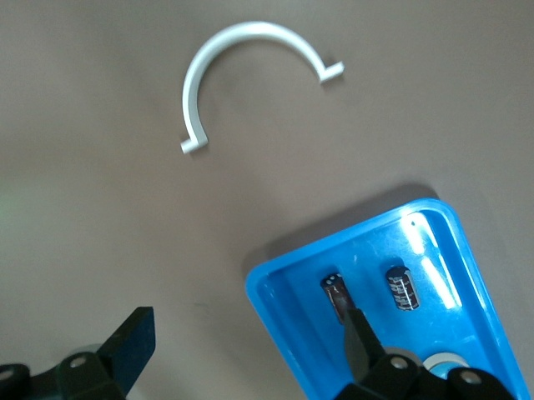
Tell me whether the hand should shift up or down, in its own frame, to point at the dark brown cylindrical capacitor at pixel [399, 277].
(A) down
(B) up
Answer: (A) down
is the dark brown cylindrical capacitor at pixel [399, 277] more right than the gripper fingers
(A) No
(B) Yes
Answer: (B) Yes
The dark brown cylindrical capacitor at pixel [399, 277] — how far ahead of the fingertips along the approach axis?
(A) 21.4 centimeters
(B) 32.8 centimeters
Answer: (A) 21.4 centimeters
